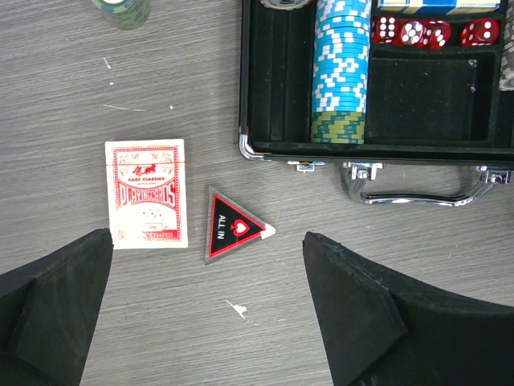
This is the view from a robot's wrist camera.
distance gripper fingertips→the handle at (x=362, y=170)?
Approximately 0.174 meters

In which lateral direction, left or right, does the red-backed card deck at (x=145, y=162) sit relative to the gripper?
Left

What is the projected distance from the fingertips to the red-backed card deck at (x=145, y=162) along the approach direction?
Approximately 0.122 meters

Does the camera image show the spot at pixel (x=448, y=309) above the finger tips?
No

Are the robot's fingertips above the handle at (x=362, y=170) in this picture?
No

